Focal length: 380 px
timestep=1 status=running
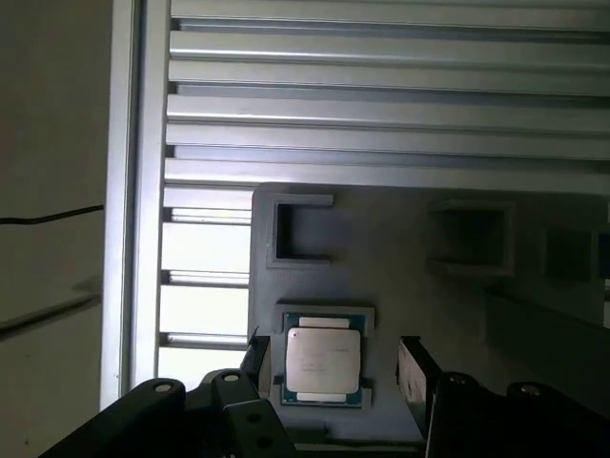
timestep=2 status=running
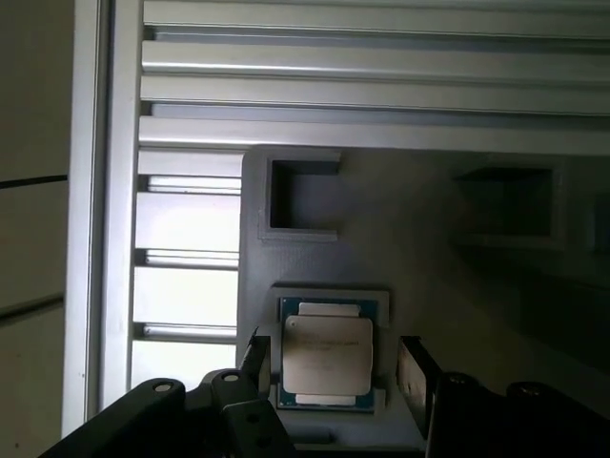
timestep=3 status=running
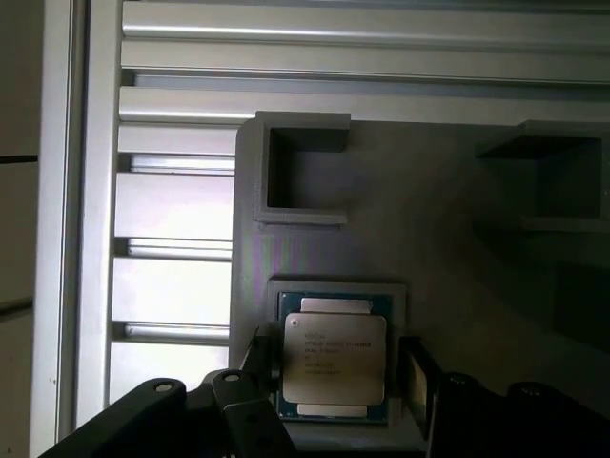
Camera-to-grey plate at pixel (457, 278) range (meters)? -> around 0.168 m
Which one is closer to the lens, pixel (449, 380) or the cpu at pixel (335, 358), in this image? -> pixel (449, 380)
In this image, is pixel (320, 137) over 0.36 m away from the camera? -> no
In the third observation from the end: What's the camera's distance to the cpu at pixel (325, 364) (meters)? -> around 0.215 m
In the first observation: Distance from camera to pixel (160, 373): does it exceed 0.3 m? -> no
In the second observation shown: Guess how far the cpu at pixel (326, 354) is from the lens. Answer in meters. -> around 0.178 m
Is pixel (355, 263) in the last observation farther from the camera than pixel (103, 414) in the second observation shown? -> yes
